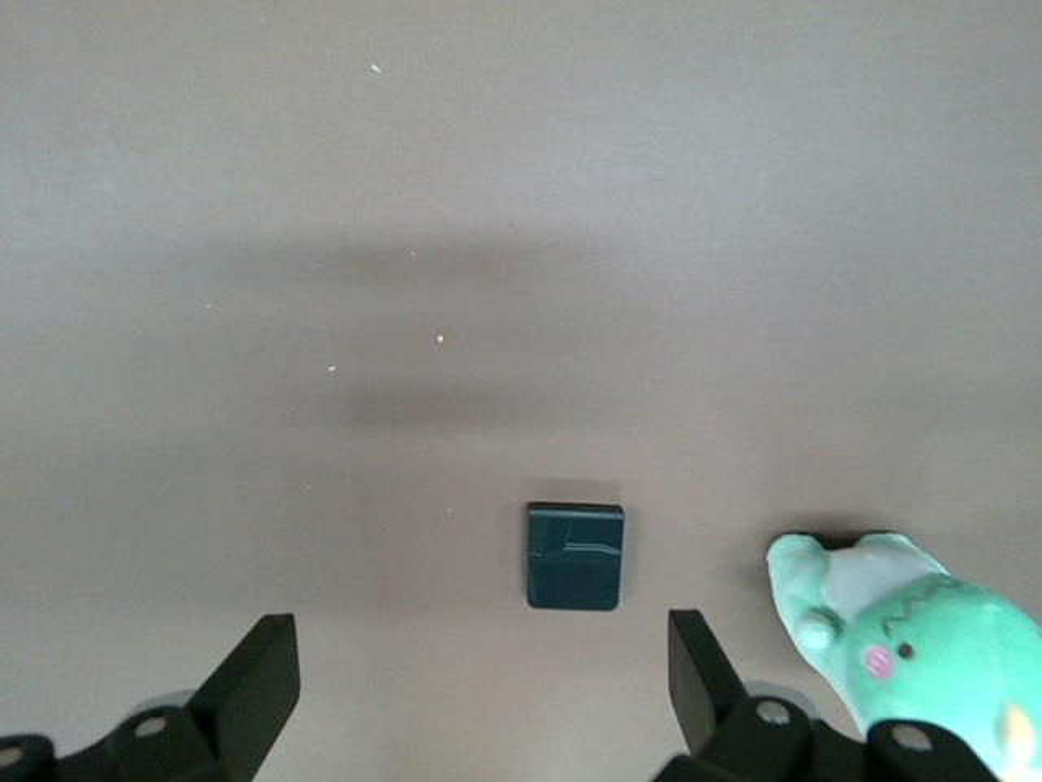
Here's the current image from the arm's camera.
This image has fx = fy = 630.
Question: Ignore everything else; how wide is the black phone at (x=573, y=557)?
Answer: 71 mm.

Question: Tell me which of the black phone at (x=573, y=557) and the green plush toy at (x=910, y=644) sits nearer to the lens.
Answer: The green plush toy.

